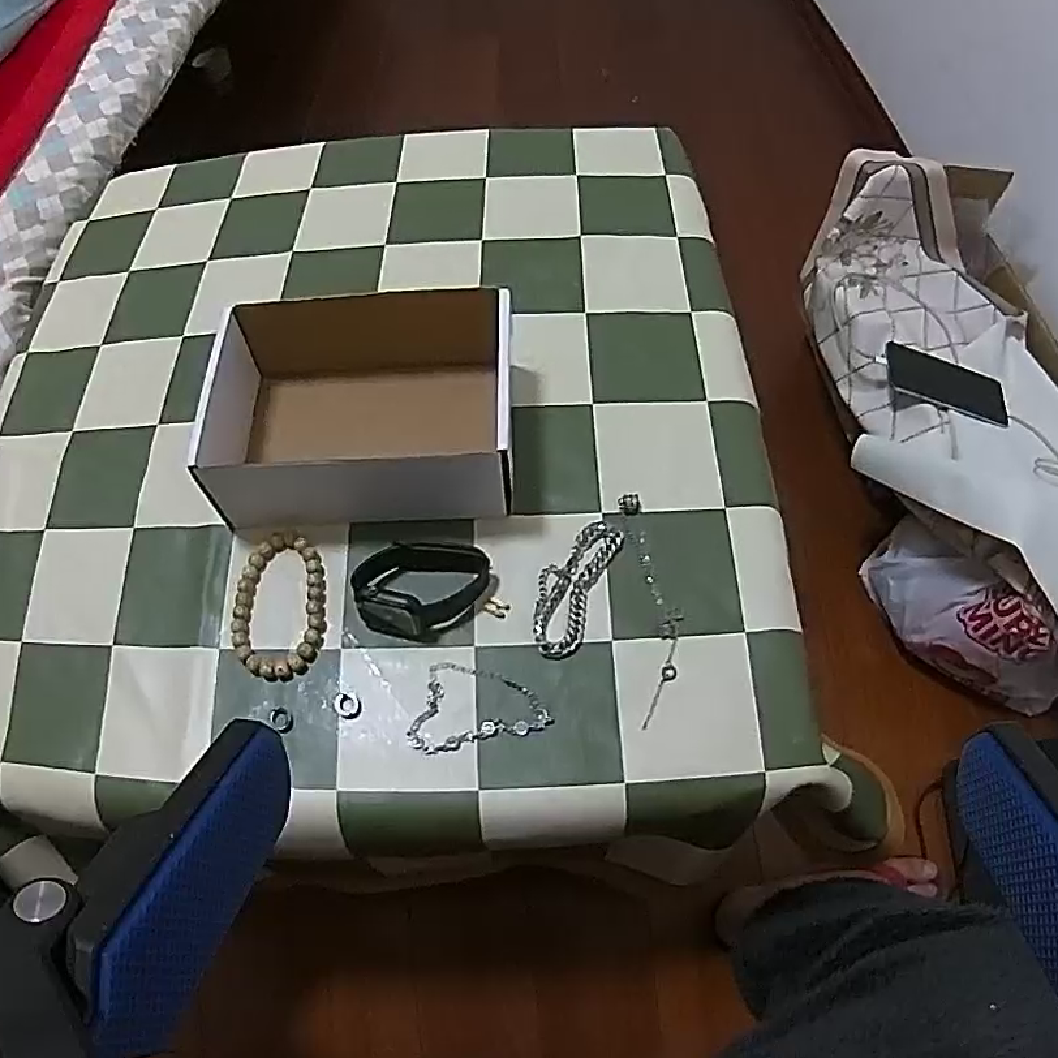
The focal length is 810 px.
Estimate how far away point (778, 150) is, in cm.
142.6
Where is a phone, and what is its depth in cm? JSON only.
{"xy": [936, 381], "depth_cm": 87.4}
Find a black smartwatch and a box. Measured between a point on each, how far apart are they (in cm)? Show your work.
Black smartwatch: pixel (385, 603), depth ≈ 41.3 cm
Box: pixel (342, 409), depth ≈ 50.7 cm
Difference in the image plane ≈ 12.9 cm
Depth difference = 50.7 − 41.3 = 9.4 cm
Straight-line distance = √(difference in the image plane² + depth difference²) = √(12.9² + 9.4²) = 16.0 cm
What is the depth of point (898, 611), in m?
0.88
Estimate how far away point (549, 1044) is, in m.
0.68
